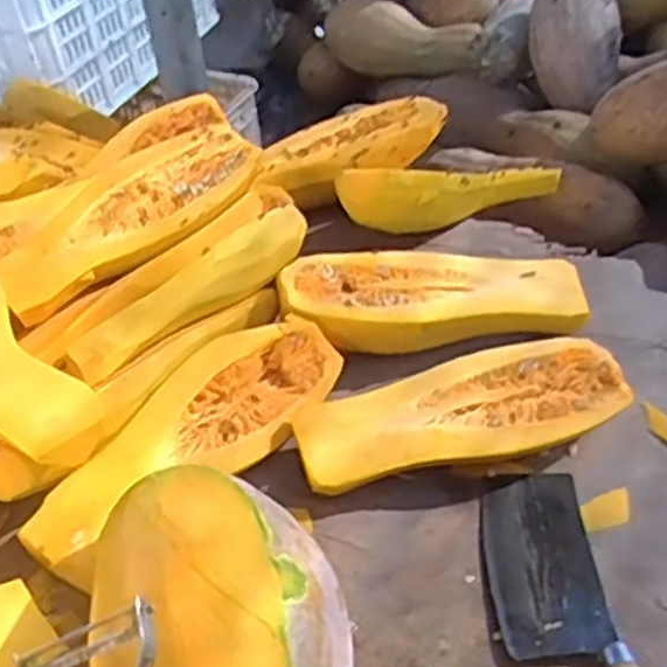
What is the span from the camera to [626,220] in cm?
112.8

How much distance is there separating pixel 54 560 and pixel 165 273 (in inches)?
10.99

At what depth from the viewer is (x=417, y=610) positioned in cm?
61.0

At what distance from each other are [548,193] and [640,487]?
0.547 metres

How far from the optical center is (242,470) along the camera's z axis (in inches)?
27.33

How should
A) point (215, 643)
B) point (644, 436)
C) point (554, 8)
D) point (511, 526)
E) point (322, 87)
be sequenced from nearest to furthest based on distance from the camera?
1. point (215, 643)
2. point (511, 526)
3. point (644, 436)
4. point (554, 8)
5. point (322, 87)

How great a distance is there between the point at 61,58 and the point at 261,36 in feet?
2.616

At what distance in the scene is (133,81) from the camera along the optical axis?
4.720ft

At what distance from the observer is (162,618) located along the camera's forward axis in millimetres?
440

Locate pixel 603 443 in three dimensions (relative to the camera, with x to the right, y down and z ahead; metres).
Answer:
(0.244, 0.099, 0.715)

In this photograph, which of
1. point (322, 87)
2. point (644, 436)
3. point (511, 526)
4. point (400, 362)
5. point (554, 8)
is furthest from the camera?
point (322, 87)

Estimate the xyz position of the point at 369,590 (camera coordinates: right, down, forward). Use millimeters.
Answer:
(29, 203, 624)

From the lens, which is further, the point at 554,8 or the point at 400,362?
the point at 554,8

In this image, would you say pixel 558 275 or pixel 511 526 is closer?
pixel 511 526

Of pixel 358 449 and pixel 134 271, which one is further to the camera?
pixel 134 271

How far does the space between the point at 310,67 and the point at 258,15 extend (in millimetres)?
163

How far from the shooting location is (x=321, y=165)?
3.303ft

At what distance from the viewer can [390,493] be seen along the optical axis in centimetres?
69.5

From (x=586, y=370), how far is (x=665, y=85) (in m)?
0.616

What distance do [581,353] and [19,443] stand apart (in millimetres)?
477

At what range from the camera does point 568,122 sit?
4.393 ft

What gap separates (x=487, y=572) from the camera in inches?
24.53

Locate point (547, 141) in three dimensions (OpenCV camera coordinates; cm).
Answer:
(35.2, -31.4, 133.8)
